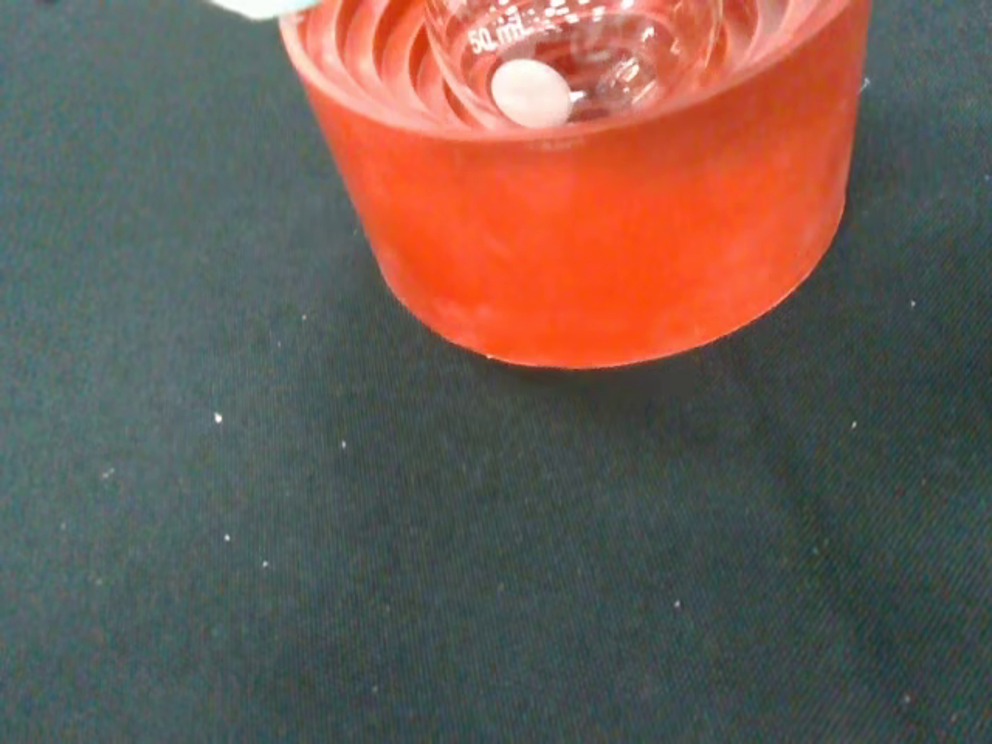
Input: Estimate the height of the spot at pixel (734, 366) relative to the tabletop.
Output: 0.0 in
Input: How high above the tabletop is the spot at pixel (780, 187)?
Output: 1.1 in
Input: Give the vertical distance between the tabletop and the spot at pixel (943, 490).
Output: 0.0 in
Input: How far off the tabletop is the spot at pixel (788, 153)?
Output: 1.3 in
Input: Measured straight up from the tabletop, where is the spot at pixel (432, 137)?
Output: 1.9 in
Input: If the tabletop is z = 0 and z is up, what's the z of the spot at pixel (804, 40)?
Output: 1.9 in
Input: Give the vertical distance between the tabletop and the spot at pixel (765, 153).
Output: 1.4 in
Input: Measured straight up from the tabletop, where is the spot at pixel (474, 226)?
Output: 1.3 in
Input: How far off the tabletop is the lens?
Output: 5.0 in
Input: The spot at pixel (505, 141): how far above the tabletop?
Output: 1.9 in
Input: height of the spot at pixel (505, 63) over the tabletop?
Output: 1.6 in
